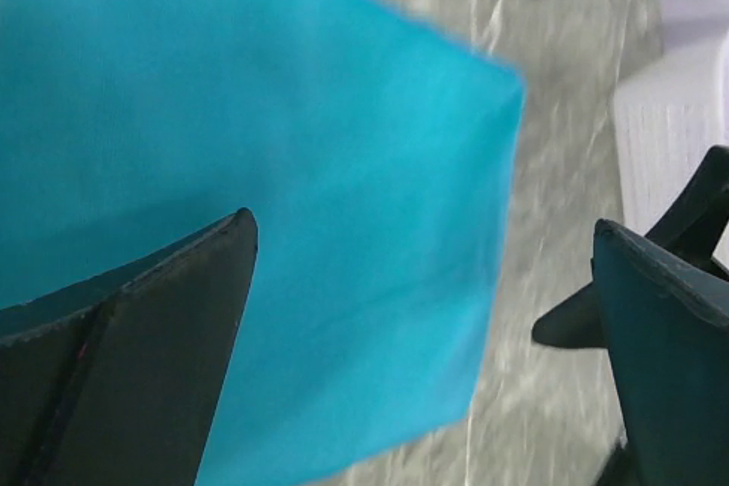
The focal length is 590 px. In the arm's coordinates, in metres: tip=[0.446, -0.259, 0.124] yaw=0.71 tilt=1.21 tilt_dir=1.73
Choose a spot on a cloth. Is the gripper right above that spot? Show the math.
Cloth: pixel (194, 142)
Where the gripper would land: (213, 215)
Offset right in the picture: about -0.008 m
Offset up in the picture: about 0.025 m
Picture right, in the arm's axes = (cos(yaw), sin(yaw)) = (cos(0.71), sin(0.71)) = (0.758, 0.652)
Picture up, in the arm's axes = (-sin(yaw), cos(yaw)) = (-0.652, 0.758)
Move = offset right * picture right + offset up * picture up = -0.008 * (0.758, 0.652) + 0.025 * (-0.652, 0.758) = (-0.022, 0.014) m
Goal = tip + move = (0.446, -0.259) + (-0.022, 0.014) = (0.424, -0.245) m
Distance to move = sqrt((-0.022)^2 + 0.014^2) = 0.026 m
Lined up (within 0.02 m)? 0.026 >= 0.02, so no
